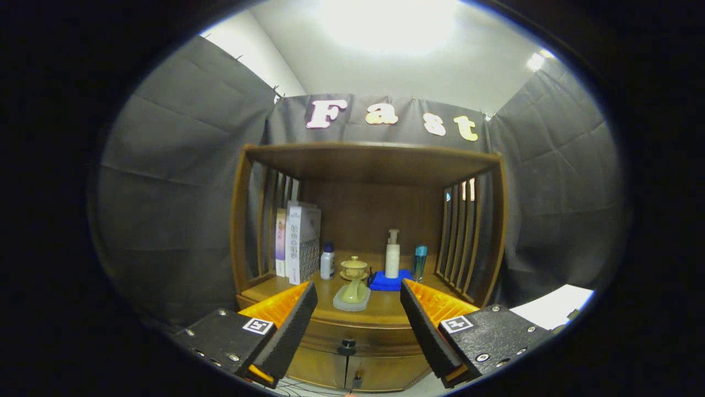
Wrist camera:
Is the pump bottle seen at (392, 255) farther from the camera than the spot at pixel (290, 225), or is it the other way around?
The pump bottle seen at (392, 255)
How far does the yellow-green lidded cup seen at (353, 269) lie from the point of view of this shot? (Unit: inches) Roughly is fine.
19 inches
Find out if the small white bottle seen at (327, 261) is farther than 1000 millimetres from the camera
No
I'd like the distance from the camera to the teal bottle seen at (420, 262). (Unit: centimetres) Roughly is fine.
50 centimetres
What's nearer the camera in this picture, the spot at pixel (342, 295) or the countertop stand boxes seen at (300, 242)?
The spot at pixel (342, 295)
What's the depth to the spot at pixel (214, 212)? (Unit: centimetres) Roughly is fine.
71 centimetres
